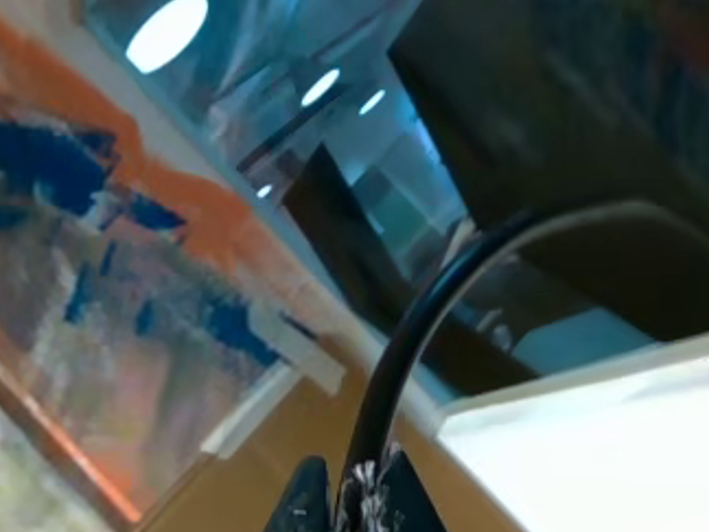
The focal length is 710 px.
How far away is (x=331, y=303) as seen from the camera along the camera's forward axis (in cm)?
120.2

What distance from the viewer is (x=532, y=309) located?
88.7 centimetres

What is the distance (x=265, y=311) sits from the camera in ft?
3.806

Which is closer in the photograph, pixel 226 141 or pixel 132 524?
pixel 132 524

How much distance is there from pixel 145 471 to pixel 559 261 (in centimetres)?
65.2

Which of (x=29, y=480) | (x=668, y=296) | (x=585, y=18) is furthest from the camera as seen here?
(x=29, y=480)

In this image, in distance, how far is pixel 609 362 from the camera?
836mm

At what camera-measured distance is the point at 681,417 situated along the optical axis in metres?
0.761

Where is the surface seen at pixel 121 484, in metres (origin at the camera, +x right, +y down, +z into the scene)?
(-0.333, 0.312, 1.011)

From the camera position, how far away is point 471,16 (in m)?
0.722

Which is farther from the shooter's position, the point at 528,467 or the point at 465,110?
the point at 528,467

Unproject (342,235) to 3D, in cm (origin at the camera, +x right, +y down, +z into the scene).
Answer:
(-2.0, -4.9, 113.5)

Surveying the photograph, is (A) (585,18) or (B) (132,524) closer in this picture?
(A) (585,18)

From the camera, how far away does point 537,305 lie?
87.7cm

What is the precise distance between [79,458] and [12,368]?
0.533 feet

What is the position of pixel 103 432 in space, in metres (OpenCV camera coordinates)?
(-0.363, 0.241, 1.025)

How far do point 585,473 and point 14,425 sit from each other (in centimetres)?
79.1

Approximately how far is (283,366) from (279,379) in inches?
0.88

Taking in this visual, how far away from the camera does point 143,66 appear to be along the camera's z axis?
125.8cm

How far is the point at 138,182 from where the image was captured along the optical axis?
1164 millimetres

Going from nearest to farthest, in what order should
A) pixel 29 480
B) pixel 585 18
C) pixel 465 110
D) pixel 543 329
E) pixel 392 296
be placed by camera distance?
pixel 585 18 < pixel 465 110 < pixel 543 329 < pixel 29 480 < pixel 392 296

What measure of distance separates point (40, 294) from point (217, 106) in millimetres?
411

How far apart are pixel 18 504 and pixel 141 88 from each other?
69.2 centimetres
